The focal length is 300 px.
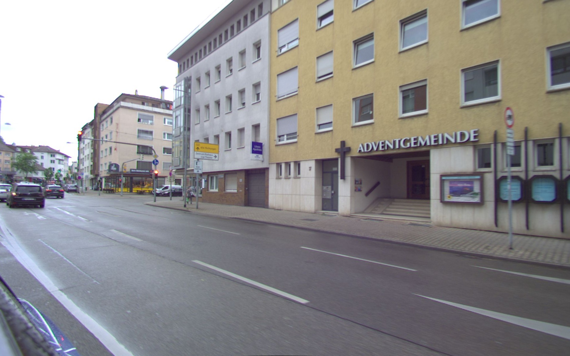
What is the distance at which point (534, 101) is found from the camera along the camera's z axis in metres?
9.64

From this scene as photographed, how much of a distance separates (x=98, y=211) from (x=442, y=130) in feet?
67.5

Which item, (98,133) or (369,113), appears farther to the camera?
(98,133)

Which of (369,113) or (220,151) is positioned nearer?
(369,113)

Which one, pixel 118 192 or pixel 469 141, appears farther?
pixel 118 192

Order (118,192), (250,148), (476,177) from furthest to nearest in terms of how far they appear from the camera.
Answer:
(118,192) > (250,148) > (476,177)

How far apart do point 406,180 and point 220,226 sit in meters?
11.3

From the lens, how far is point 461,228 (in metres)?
11.0

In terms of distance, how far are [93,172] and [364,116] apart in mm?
69157

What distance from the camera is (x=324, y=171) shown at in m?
17.3

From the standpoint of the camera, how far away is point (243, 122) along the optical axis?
22.3 meters

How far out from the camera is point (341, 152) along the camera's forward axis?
15.2 m

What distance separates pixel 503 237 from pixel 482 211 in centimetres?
150

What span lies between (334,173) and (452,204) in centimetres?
649

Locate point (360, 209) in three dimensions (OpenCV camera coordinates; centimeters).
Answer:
(428, 167, 1586)

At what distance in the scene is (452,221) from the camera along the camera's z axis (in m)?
11.4

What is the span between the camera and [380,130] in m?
13.8

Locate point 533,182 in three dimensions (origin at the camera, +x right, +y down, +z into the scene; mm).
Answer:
(8063, 156, 9424)

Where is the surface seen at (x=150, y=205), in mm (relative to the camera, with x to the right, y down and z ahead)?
(-11444, 2469, 26069)

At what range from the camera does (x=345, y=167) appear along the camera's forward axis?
15.2m

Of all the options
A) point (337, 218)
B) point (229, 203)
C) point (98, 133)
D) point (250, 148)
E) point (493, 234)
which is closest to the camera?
point (493, 234)

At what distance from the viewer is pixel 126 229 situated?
35.0 feet

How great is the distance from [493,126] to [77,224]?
1587 cm
